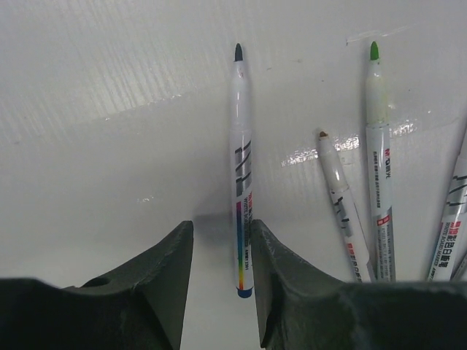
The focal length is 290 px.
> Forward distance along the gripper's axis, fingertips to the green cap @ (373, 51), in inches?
1.5 in
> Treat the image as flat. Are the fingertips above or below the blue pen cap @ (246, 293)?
Above
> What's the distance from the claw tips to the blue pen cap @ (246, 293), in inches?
2.0 in
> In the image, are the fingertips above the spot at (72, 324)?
Yes
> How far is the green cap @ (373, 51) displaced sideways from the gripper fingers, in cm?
Right by 6.6 cm
